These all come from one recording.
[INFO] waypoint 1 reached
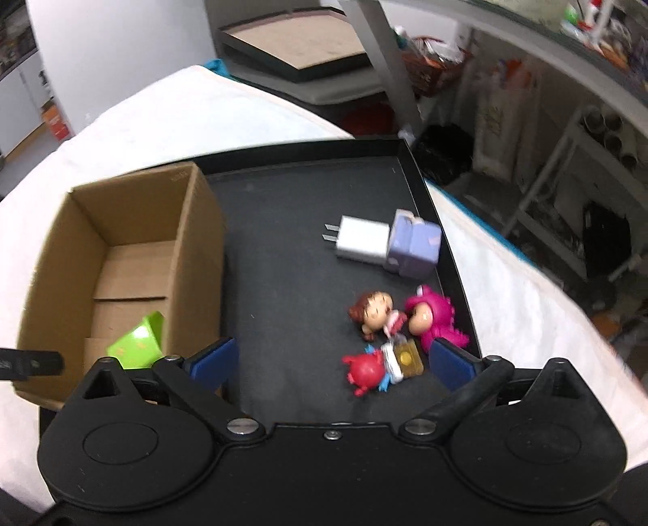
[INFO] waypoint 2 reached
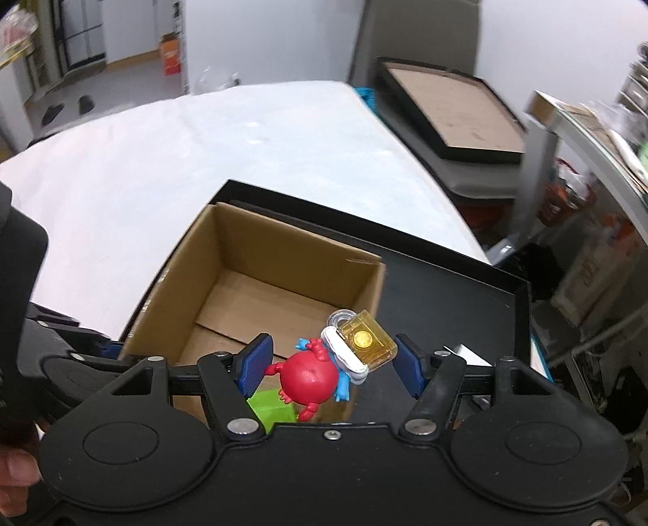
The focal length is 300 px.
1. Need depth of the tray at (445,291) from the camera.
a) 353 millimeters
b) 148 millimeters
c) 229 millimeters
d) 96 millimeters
a) 353 millimeters
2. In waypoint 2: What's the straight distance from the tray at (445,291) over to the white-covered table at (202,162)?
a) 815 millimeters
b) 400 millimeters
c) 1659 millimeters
b) 400 millimeters
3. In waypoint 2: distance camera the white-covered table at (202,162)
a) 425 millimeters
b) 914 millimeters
a) 425 millimeters
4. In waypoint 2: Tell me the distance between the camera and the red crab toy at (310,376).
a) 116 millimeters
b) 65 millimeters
a) 116 millimeters
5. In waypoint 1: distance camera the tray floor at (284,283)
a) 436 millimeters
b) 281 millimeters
b) 281 millimeters
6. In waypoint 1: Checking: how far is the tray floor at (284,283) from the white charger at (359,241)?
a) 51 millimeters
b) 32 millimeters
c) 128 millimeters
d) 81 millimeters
d) 81 millimeters
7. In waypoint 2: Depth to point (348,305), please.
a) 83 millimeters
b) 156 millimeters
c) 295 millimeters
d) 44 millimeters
c) 295 millimeters
